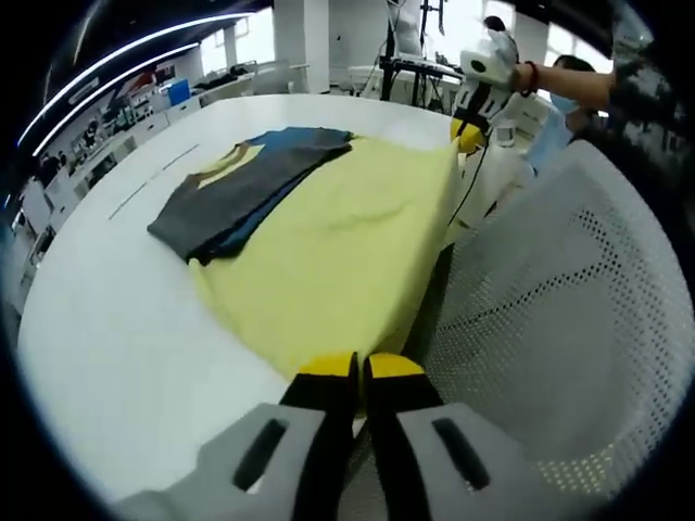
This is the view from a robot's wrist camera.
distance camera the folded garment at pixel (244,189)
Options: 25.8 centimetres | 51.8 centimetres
25.8 centimetres

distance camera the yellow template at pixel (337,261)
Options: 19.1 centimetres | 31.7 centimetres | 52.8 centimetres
19.1 centimetres

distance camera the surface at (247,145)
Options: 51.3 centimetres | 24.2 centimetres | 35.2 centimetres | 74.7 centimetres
35.2 centimetres

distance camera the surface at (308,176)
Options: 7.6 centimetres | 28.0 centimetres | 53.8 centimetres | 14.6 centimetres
28.0 centimetres

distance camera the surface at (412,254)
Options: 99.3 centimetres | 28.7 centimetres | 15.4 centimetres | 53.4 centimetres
15.4 centimetres

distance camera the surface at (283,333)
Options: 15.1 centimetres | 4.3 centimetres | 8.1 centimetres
15.1 centimetres

